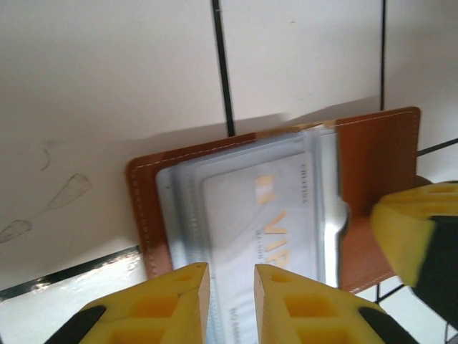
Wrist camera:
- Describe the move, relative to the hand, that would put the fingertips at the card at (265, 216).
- Right: 1.4 centimeters, then up: 0.3 centimeters, then forward: 3.1 centimeters
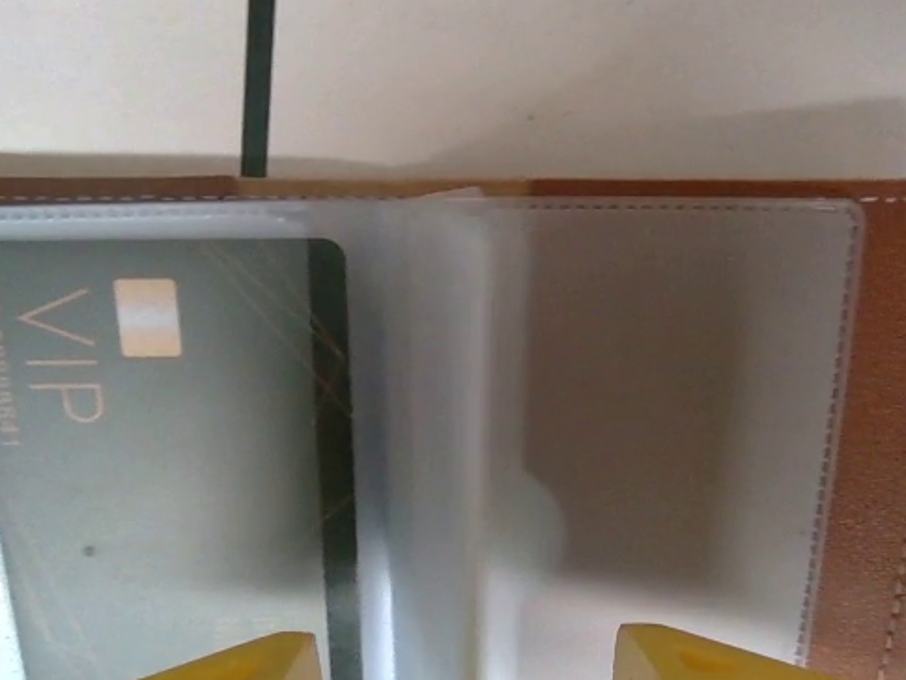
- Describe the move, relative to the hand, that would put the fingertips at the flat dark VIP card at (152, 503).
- Left: 4.6 centimeters, then up: 1.0 centimeters, then forward: 2.2 centimeters
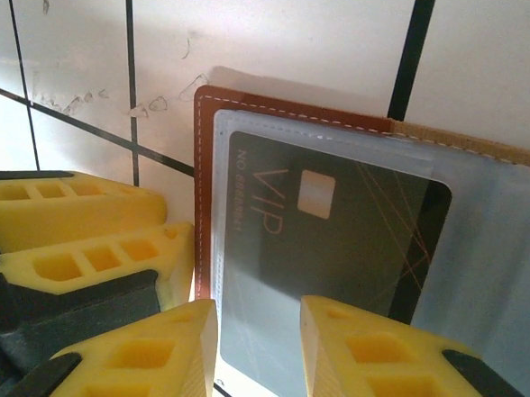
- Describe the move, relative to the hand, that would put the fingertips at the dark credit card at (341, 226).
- Right: 1.9 centimeters, then up: 2.6 centimeters, then forward: 0.3 centimeters
